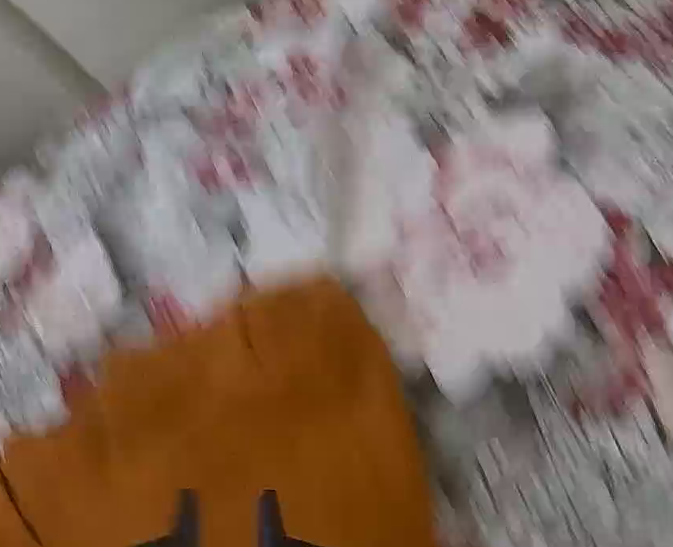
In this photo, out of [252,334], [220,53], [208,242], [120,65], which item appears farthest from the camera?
[120,65]

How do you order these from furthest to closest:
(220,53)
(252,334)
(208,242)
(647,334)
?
(220,53) → (208,242) → (252,334) → (647,334)

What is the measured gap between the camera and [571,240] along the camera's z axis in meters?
0.157

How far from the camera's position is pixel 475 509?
0.134 metres

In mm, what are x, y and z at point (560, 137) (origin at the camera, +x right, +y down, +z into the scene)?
(87, -55, 170)

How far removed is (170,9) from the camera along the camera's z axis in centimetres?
58.5

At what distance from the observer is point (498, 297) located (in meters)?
0.160

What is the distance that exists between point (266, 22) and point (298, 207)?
11.5 cm

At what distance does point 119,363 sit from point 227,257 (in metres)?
0.065

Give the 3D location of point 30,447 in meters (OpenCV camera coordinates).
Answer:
(-0.153, 0.084, 0.200)

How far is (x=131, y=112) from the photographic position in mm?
247

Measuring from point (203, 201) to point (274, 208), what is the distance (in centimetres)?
3.4

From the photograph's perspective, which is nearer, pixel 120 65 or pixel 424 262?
pixel 424 262

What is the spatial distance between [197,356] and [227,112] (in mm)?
115

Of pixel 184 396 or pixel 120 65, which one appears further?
pixel 120 65

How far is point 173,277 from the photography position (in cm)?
20.4

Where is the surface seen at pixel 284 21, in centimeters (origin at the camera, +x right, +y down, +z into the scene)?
(-1.9, -13.0, 22.6)

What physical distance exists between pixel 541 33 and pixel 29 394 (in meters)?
0.306

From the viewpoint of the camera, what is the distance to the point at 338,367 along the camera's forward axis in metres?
0.156

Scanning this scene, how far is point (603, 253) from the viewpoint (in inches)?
5.91

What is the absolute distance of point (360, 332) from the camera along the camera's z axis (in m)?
0.160

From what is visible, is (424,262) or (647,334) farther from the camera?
(424,262)

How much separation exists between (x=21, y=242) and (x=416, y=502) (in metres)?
0.269
